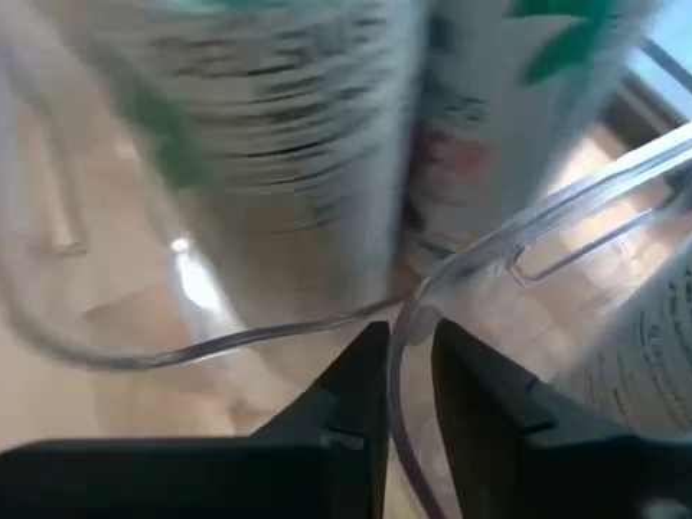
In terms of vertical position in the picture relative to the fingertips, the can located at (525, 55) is further up.
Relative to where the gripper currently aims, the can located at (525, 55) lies 0.9 inches right and 2.4 inches up.
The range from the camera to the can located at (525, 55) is 4.0 inches.
